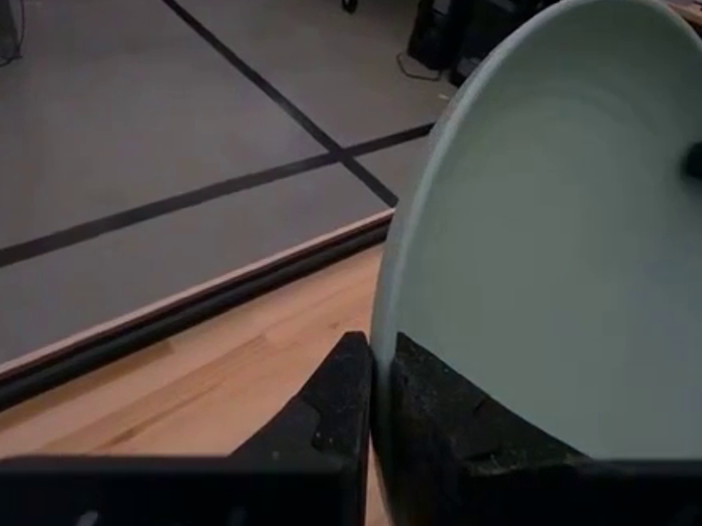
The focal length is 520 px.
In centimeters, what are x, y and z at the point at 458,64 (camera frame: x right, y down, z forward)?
(64.0, -118.9, 313.8)

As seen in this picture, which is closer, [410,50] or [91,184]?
[91,184]

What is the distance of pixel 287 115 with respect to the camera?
245.4 cm

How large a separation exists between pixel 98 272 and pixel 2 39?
1.47 meters

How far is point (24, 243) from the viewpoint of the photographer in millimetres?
1583

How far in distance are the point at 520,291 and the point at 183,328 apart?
372 mm

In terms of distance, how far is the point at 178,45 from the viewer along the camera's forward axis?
2694 mm

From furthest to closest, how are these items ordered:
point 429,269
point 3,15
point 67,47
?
1. point 67,47
2. point 3,15
3. point 429,269

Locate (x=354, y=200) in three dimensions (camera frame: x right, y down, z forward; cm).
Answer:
(1.1, -25.2, 210.7)

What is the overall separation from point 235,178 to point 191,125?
401 mm

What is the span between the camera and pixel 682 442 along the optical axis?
17.1 cm

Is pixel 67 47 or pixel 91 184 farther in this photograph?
pixel 67 47

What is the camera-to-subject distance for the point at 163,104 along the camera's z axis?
229.0 cm

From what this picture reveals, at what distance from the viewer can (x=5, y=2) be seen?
7.226 ft

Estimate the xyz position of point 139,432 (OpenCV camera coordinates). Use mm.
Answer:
(-162, 130, 388)

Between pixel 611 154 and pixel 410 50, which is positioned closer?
pixel 611 154

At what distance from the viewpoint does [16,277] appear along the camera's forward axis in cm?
149.3

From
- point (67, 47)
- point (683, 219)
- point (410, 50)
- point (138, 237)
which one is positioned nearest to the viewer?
point (683, 219)

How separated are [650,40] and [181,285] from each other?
1.59 metres

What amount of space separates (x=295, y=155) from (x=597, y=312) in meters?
2.15

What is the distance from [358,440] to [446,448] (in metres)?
0.01

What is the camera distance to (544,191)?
15.3cm

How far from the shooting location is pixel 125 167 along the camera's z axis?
1939mm
